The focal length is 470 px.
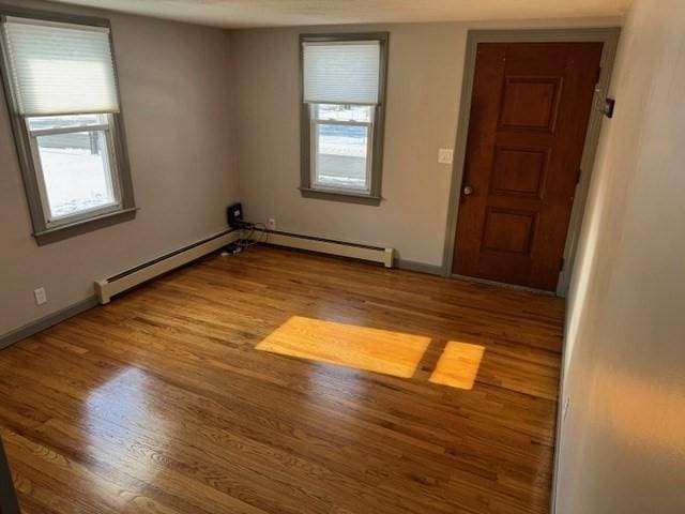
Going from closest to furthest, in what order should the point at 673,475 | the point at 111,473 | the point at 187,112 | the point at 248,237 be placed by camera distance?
the point at 673,475 < the point at 111,473 < the point at 187,112 < the point at 248,237

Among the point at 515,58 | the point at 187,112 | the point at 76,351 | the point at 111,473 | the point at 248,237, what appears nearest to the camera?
the point at 111,473

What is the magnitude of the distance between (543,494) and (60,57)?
12.4ft

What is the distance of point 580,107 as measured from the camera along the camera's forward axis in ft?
11.7

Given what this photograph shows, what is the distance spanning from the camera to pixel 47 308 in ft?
11.1

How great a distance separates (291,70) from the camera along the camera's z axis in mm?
4441

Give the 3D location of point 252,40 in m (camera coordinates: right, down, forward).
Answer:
(-0.87, -2.09, 4.52)

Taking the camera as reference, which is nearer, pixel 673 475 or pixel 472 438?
pixel 673 475

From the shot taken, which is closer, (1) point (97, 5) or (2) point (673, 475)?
(2) point (673, 475)

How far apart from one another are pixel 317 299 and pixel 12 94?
250cm

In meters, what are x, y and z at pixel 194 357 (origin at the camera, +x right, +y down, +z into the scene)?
(-0.97, 0.66, 3.07)

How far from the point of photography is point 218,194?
16.0ft

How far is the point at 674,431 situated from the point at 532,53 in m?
3.65

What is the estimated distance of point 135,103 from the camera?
12.3ft

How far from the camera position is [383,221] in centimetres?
455

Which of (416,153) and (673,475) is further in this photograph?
(416,153)

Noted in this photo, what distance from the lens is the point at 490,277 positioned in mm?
4285

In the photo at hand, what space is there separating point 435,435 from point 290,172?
3156 millimetres

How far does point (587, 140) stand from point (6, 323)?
437cm

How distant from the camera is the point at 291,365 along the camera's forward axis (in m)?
2.99

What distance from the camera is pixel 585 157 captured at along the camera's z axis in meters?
3.66

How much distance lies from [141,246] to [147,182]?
56 cm

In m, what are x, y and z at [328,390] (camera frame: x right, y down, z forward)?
(-0.09, 0.79, 2.76)
